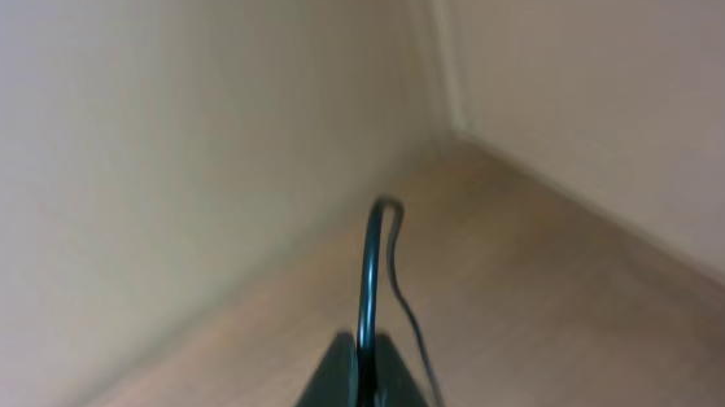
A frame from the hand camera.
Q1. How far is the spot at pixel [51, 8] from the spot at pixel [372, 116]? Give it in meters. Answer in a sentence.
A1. A string stretched from the spot at pixel [51, 8] to the spot at pixel [372, 116] would measure 0.366 m.

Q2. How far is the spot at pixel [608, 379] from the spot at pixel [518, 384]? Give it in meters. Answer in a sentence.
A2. Going straight from the spot at pixel [608, 379] to the spot at pixel [518, 384] covers 0.078 m.

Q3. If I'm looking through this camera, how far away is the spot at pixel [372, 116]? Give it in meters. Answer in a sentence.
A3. Along the camera's viewing axis, the spot at pixel [372, 116] is 0.582 m out.

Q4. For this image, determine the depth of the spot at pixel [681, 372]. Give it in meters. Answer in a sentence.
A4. In this image, the depth of the spot at pixel [681, 372] is roughly 0.360 m.

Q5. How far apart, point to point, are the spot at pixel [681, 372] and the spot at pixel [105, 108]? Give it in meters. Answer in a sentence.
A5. As the crow flies, the spot at pixel [681, 372] to the spot at pixel [105, 108] is 0.565 m.

